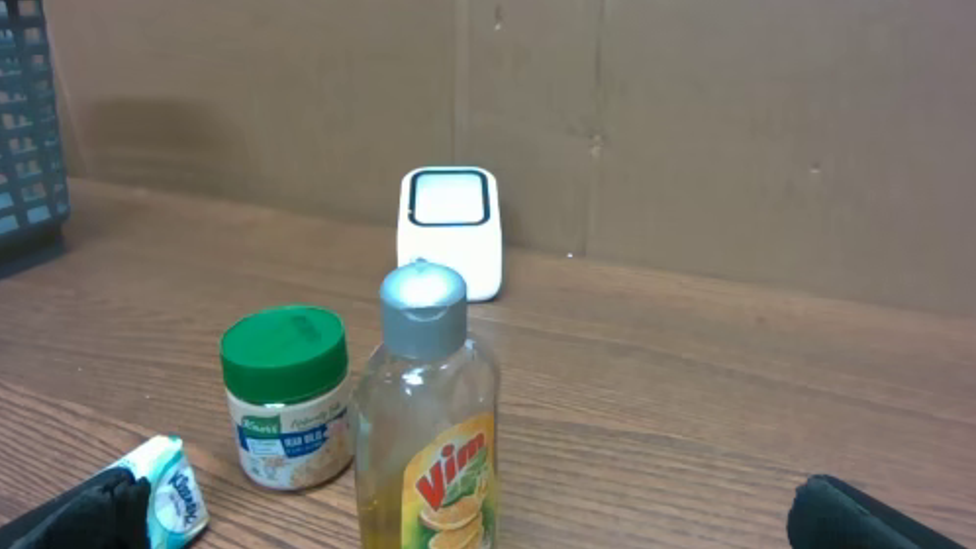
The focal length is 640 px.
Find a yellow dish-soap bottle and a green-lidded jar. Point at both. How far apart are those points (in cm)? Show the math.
Yellow dish-soap bottle: pixel (426, 393), depth ≈ 22.7 cm
Green-lidded jar: pixel (283, 346), depth ≈ 33.4 cm
Difference in the image plane ≈ 8.6 cm
Depth difference = 33.4 − 22.7 = 10.7 cm
Total distance = √(difference in the image plane² + depth difference²) = √(8.6² + 10.7²) = 13.7 cm
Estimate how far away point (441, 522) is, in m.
0.24
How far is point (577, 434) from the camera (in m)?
0.40
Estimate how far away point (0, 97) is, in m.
0.55
